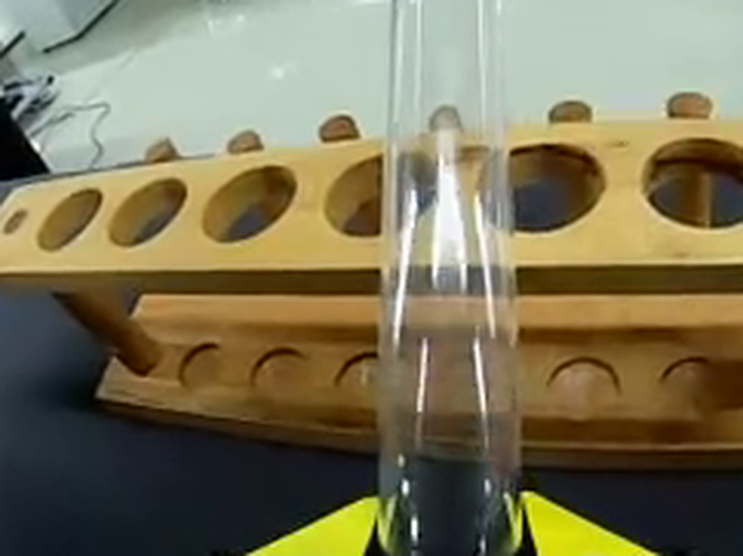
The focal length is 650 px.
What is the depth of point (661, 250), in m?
0.098
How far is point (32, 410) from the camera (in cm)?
21.8
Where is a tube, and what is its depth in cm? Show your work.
Pixel: (452, 459)
Endpoints: (382, 430), (517, 430)
Size in pixels = 517 - 382 = 135 px
Real size ≈ 1.9 cm
Distance = focal length · real size / size in pixels = 650 · 1.9 / 135 = 9.1 cm
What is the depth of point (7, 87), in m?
2.550
